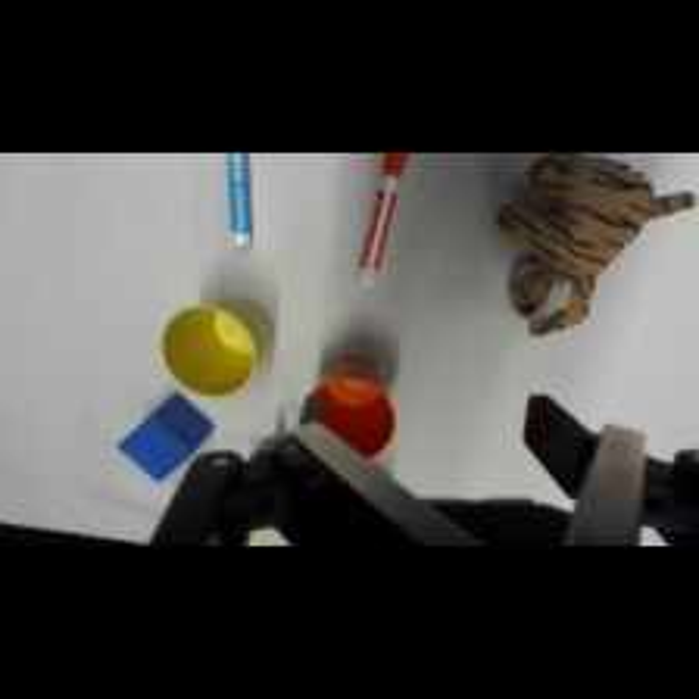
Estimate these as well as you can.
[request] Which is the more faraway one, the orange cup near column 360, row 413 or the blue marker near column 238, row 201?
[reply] the orange cup
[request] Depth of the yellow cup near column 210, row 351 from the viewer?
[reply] 367 millimeters
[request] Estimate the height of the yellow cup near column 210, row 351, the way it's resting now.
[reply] 78 millimeters
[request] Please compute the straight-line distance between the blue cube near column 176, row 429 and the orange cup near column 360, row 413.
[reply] 187 millimeters
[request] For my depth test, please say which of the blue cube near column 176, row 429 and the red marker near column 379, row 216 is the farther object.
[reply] the blue cube
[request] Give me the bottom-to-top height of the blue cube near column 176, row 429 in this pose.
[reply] 51 millimeters
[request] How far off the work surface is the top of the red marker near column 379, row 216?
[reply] 17 millimeters
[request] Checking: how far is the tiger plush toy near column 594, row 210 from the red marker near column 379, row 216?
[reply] 158 millimeters
